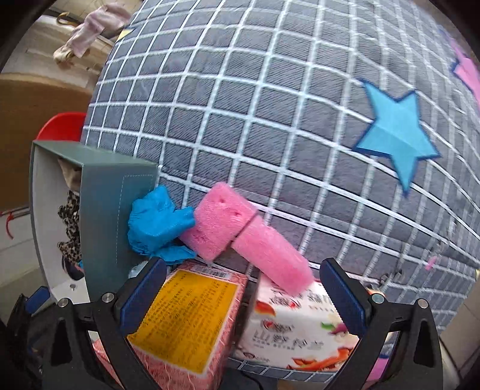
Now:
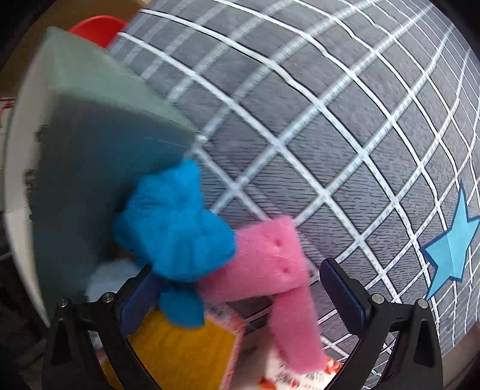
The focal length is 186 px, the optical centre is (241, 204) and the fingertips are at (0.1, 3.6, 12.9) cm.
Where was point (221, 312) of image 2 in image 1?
[222, 274]
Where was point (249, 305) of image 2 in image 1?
[240, 260]
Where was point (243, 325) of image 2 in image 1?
[244, 278]
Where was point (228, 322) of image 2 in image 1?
[229, 279]
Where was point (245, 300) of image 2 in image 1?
[227, 254]
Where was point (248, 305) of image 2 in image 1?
[239, 260]
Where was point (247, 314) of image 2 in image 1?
[243, 269]
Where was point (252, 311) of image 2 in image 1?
[244, 265]
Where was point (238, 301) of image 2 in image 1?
[222, 258]
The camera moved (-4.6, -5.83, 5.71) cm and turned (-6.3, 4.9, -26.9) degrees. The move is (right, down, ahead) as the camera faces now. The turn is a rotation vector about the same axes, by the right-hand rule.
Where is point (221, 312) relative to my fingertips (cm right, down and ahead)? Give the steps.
Match in image 1: (222, 274)
Lens distortion: too large to triangulate
Depth ≈ 13.8 cm
Right of the camera ≈ -1.7 cm
Down from the camera ≈ 9.2 cm
Offset = (right, down, depth) - fingertips = (-1.7, 9.2, 13.8) - (0.1, 3.6, 12.9) = (-1.8, 5.6, 0.9) cm
Between the fingers? no
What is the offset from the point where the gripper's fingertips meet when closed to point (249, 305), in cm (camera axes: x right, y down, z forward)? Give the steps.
Match in image 1: (240, 260)
Lens distortion: too large to triangulate
Depth ≈ 13.8 cm
Right of the camera ≈ 0.7 cm
Down from the camera ≈ 8.4 cm
Offset = (right, down, depth) - fingertips = (0.7, 8.4, 13.8) - (0.1, 3.6, 12.9) = (0.6, 4.8, 0.9) cm
Between the fingers? no
